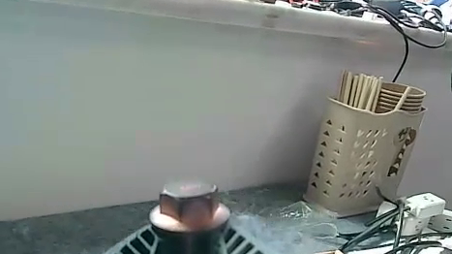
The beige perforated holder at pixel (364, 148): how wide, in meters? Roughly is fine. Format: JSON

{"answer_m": 0.14}

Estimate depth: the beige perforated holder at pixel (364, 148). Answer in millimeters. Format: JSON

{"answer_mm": 619}

